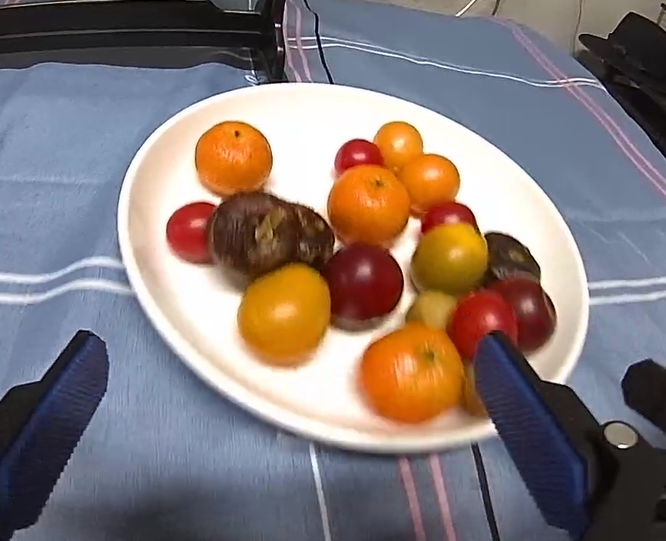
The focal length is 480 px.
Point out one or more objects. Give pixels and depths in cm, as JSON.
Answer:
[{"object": "dark red plum-like fruit", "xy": [363, 283], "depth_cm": 20.5}, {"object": "dark brown wrinkled fruit", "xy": [269, 233], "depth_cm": 20.0}, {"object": "white plate", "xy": [173, 317], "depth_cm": 18.3}, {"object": "red cherry tomato", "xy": [191, 231], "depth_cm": 21.7}, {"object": "mandarin", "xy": [233, 156], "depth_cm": 24.7}, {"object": "yellow-orange tomato", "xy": [283, 312], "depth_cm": 18.5}]

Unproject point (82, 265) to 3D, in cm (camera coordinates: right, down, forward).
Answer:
(-12.2, 0.0, 21.0)

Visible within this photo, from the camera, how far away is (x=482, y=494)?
188 mm

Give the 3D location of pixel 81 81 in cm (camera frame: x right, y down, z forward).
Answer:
(-20.2, -14.9, 32.1)

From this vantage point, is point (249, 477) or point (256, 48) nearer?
point (249, 477)

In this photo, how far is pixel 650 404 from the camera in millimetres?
133

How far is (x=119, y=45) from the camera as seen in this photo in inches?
12.87

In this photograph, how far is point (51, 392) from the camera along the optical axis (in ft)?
0.267

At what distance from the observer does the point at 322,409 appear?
191mm

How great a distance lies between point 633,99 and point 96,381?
4.294 feet

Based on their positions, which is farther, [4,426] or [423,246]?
[423,246]

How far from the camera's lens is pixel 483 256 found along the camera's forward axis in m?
0.229

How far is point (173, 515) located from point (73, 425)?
9.0 centimetres

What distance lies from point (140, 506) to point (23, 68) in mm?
360

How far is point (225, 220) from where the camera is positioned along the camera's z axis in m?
0.198

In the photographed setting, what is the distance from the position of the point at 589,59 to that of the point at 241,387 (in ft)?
4.604

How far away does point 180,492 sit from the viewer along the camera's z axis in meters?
0.163

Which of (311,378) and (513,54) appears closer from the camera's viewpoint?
(311,378)
